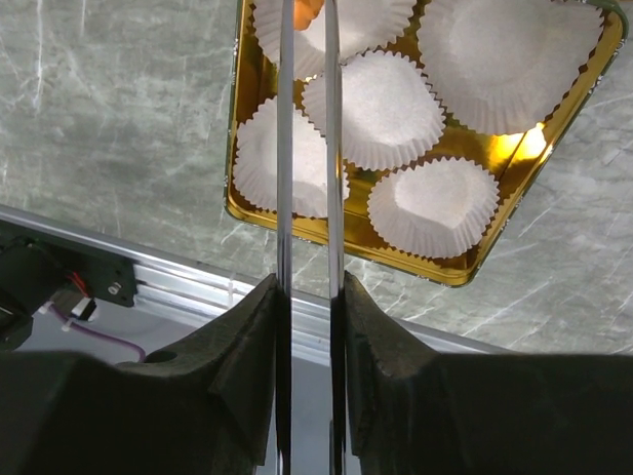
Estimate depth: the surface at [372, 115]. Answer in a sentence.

Looking through the camera, the surface at [372, 115] is about 25.4 cm away.

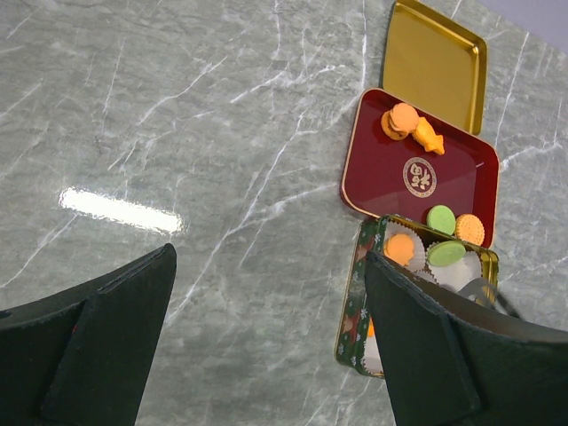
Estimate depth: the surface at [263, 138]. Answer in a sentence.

Looking through the camera, the surface at [263, 138] is about 40.0 cm away.

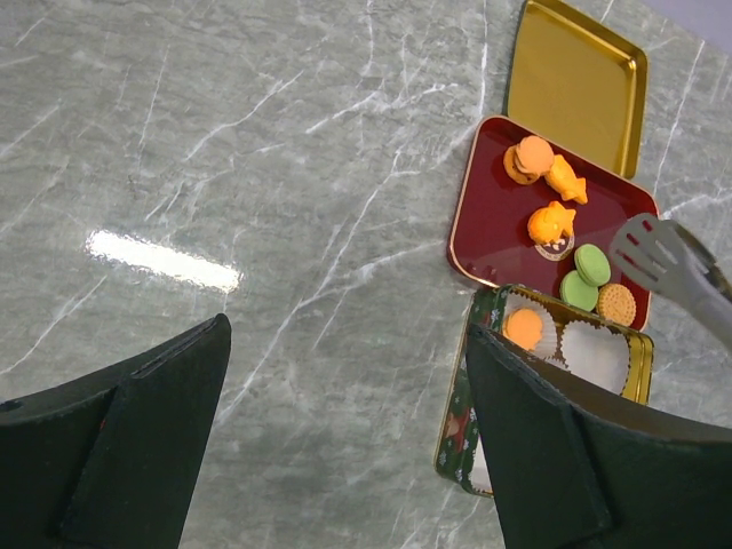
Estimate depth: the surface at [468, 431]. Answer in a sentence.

Looking through the camera, the surface at [468, 431] is about 35.2 cm away.

